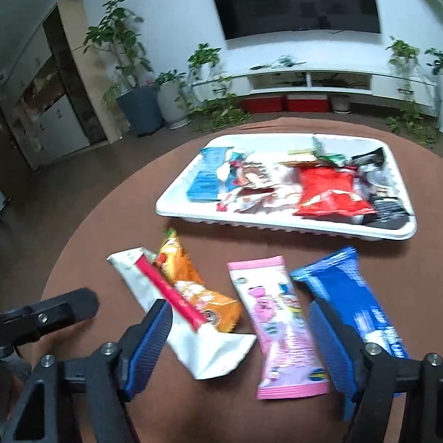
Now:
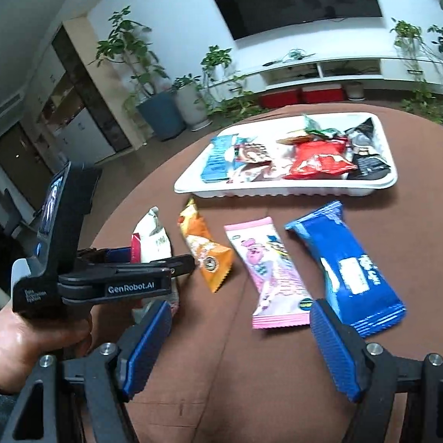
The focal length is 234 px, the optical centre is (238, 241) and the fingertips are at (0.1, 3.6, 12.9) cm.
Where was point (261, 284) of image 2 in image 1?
[268, 343]
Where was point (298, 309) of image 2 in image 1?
[309, 380]
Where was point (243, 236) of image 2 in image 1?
[250, 281]
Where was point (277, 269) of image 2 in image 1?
[291, 335]
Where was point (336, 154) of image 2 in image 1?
[352, 191]
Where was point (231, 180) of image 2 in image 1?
[225, 205]
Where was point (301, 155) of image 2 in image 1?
[309, 186]
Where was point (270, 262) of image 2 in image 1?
[283, 324]
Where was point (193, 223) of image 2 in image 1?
[178, 263]
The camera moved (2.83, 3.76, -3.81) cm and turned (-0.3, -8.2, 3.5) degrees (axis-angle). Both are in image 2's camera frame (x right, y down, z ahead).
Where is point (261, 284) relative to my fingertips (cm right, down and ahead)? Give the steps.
In image 1: (268, 343)
Lens distortion: too large to triangulate
Depth by eye: about 18.1 cm
Right of the camera = (x - centre x) * depth / focal length = (261 - 238) * 18.1 / 234 = 1.8 cm
Down from the camera = (y - centre y) * depth / focal length = (284 - 241) * 18.1 / 234 = 3.3 cm
From the fingertips = (right, down, depth) - fingertips = (1.8, 3.3, 18.1) - (0.1, 3.6, 12.9) = (1.7, -0.3, 5.2) cm
Between the fingers? no
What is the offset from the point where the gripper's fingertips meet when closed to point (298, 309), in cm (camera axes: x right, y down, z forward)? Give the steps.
In image 1: (309, 380)
Lens distortion: too large to triangulate
Depth by eye: about 15.7 cm
Right of the camera: about 4.3 cm
Down from the camera: about 4.8 cm
From the fingertips = (right, down, depth) - fingertips = (4.3, 4.8, 15.7) - (0.1, 3.6, 12.9) = (4.2, 1.2, 2.8) cm
Between the fingers? no
